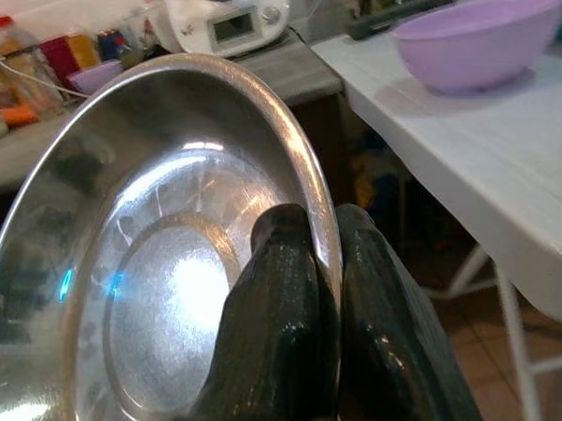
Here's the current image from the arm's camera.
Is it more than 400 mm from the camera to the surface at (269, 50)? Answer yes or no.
Yes

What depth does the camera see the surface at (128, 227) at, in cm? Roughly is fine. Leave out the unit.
17

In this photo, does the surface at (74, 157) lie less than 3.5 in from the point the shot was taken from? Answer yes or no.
No

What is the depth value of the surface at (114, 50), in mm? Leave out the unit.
1036

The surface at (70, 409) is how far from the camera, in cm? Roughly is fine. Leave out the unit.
16

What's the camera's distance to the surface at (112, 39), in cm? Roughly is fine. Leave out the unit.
103

